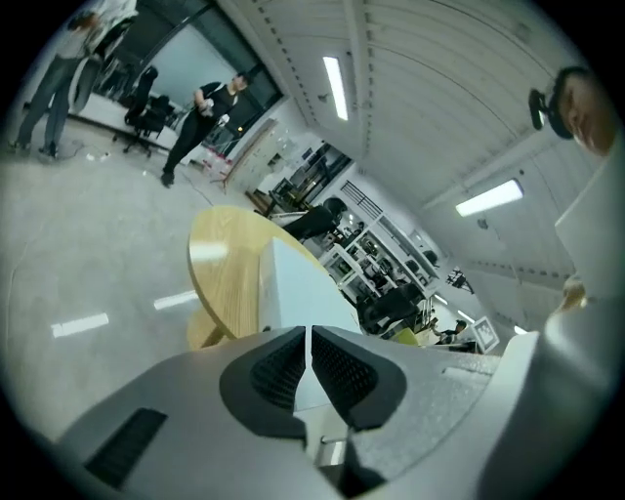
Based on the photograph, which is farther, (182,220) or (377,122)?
(377,122)

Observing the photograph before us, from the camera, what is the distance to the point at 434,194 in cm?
252.0

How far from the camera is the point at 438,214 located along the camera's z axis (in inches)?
112.07

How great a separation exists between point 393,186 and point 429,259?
2153 millimetres

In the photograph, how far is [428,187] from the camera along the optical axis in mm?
2504

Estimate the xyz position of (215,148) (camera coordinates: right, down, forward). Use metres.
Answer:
(-2.326, -2.481, 2.716)

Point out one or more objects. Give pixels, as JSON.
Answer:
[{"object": "folder", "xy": [298, 284]}]

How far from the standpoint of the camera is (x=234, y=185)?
317.4cm

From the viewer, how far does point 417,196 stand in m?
3.115

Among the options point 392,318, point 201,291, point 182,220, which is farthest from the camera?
point 392,318

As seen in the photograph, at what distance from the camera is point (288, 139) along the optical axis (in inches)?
129.76

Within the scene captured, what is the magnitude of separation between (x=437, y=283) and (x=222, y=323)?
399.4cm

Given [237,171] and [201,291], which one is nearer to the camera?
[201,291]

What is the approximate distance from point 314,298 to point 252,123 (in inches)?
178.09

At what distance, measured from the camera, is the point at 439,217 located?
9.499ft

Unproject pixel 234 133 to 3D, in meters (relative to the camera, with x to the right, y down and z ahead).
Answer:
(-1.905, -2.923, 2.778)

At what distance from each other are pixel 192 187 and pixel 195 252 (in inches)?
101.91

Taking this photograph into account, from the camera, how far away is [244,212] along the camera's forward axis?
0.503 m
